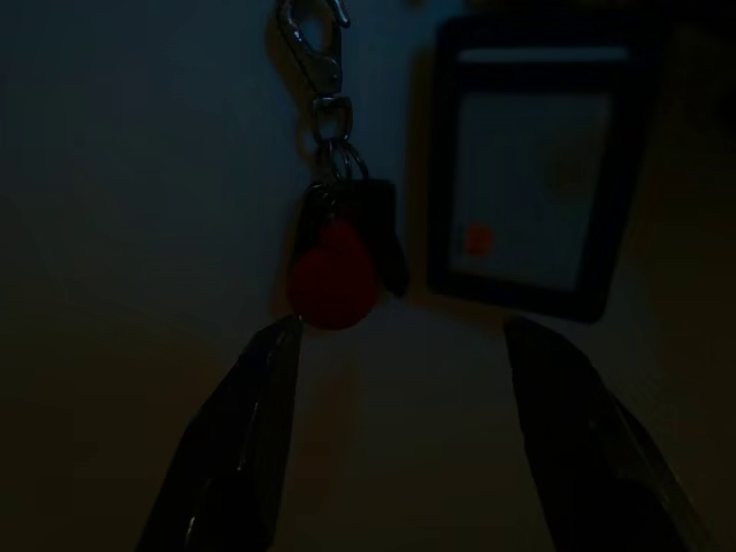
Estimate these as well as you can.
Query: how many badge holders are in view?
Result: There is one badge holder.
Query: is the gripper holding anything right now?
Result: No, the jaws are open and empty
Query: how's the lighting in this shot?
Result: Very dark, badly underexposed
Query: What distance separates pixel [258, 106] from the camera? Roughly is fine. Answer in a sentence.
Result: The camera is separated from pixel [258, 106] by 16 centimetres.
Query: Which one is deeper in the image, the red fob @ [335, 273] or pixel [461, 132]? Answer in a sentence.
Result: Seen from the camera, of pixel [461, 132] and the red fob @ [335, 273] the further one is the red fob @ [335, 273].
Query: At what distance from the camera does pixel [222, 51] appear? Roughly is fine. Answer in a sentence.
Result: In camera coordinates, pixel [222, 51] has a depth of 15 centimetres.
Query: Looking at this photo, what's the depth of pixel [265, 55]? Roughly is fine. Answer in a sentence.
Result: Pixel [265, 55] has a depth from the camera of 15 centimetres.
